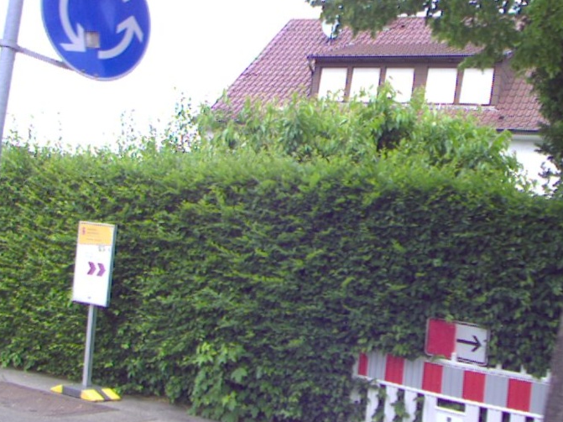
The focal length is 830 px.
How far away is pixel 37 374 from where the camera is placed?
9906 millimetres

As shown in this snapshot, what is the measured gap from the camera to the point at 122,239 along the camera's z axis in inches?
361

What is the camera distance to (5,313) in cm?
1015

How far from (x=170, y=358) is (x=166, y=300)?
63 cm

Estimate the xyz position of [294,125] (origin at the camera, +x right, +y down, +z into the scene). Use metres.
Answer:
(0.18, -1.05, 10.95)

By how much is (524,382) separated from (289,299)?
236 centimetres

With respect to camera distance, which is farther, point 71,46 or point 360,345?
point 360,345

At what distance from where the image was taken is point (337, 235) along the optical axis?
7.86 metres

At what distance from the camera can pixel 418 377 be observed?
7.30m

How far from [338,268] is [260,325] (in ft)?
3.28

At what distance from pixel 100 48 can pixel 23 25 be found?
1.22 feet

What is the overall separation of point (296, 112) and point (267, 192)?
10.6 feet

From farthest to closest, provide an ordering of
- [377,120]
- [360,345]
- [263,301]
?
1. [377,120]
2. [263,301]
3. [360,345]

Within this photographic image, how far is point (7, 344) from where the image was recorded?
10144mm

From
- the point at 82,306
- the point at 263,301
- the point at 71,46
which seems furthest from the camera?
the point at 82,306

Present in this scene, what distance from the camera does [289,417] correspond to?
314 inches

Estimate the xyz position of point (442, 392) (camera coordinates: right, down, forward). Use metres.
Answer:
(1.42, 1.53, 7.15)

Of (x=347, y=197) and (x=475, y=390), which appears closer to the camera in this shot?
(x=475, y=390)

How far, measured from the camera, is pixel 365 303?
7.60 meters

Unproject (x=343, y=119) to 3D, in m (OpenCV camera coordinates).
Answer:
(0.96, -1.34, 13.00)

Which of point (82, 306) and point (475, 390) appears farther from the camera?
point (82, 306)

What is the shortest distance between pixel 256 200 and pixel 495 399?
9.98 feet

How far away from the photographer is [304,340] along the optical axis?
7.73 meters
